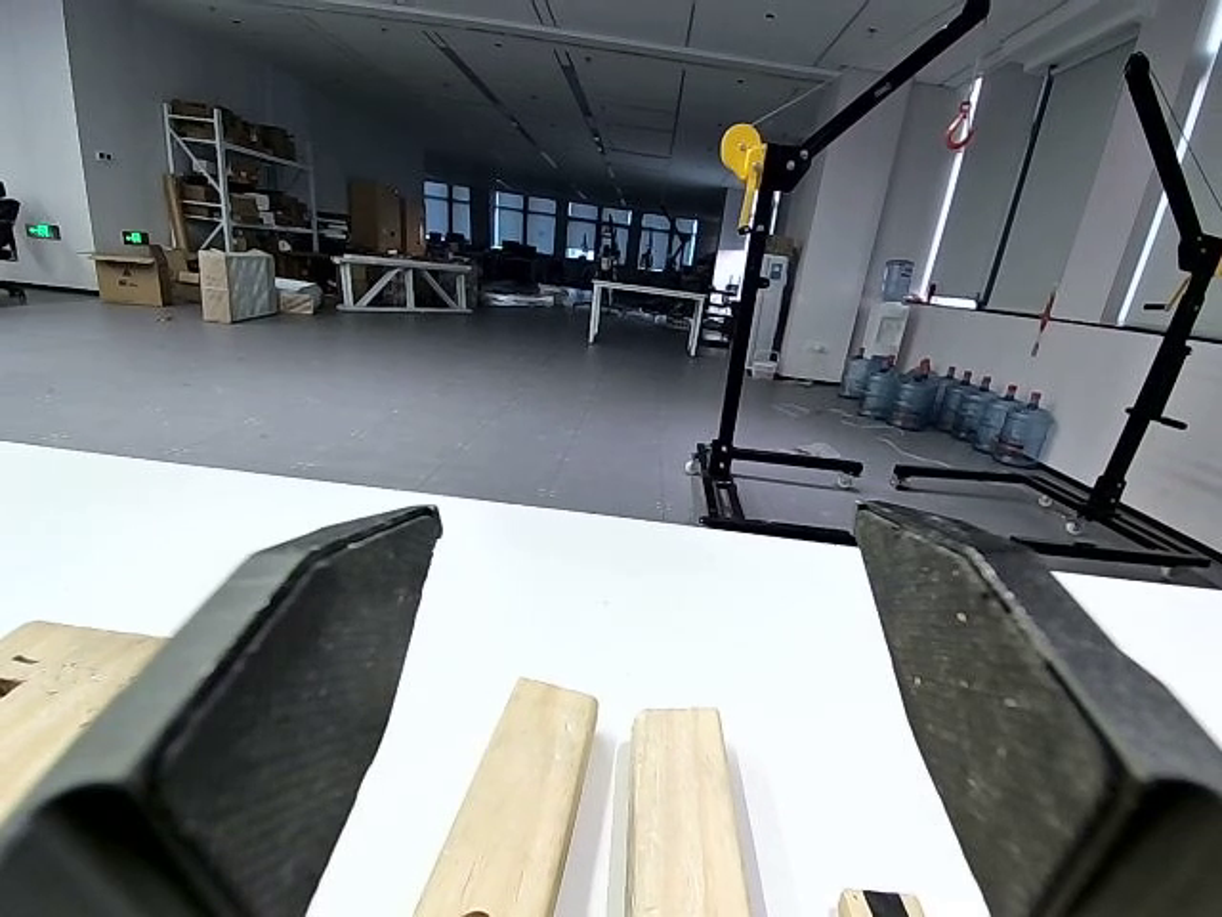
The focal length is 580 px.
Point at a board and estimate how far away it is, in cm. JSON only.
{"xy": [503, 858], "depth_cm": 17.7}
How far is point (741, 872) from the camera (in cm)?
18.2
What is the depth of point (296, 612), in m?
0.062
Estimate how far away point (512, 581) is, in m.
0.364
